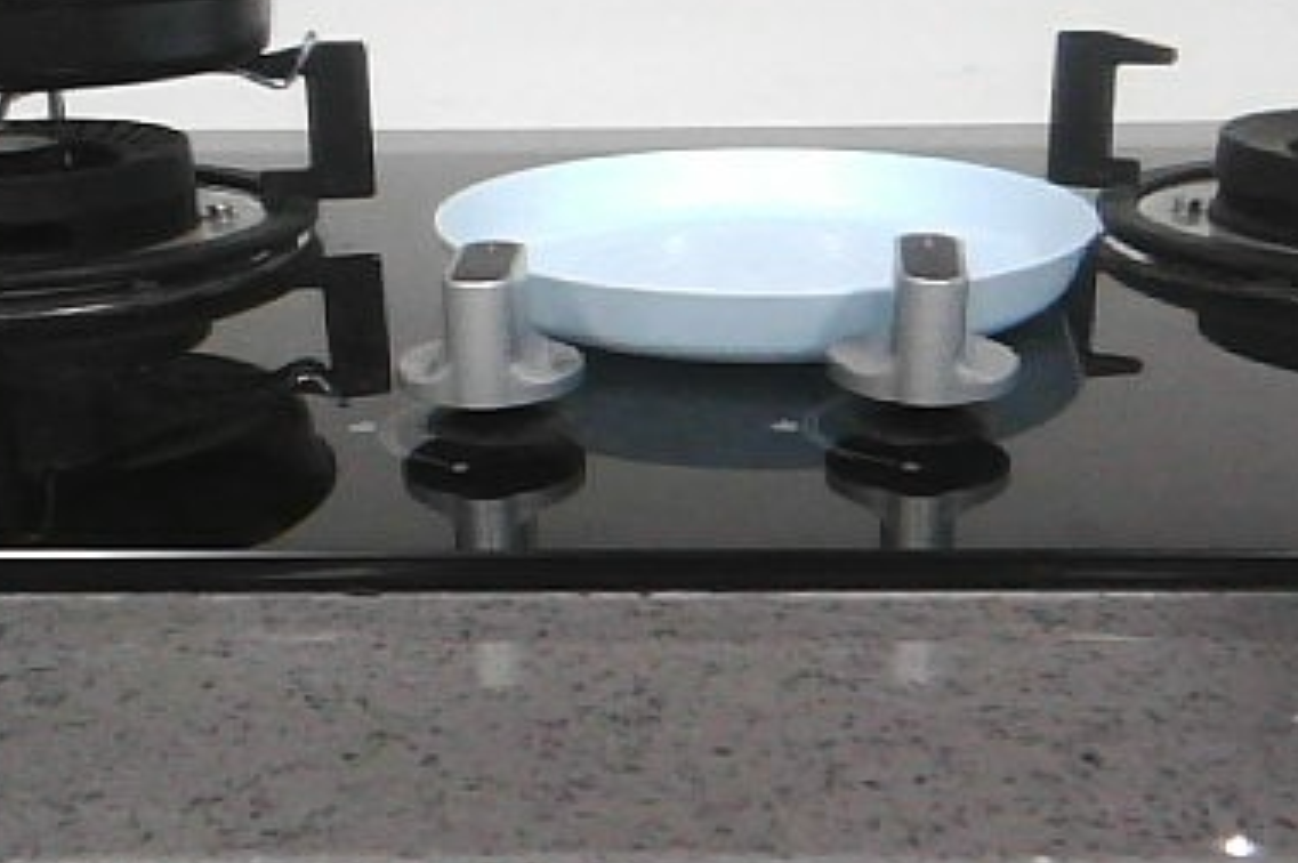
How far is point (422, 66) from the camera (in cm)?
78.1
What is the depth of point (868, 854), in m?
0.234
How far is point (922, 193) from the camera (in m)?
0.535
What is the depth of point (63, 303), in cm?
46.5
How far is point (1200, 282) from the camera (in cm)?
47.6
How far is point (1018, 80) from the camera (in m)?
0.774
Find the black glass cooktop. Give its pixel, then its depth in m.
(1145, 440), 0.835 m
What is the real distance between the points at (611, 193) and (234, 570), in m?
0.272
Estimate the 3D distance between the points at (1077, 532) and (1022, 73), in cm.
22.7
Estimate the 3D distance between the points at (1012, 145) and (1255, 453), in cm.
20.0
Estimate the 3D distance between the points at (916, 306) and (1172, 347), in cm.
51.8
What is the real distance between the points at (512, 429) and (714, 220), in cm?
21.6
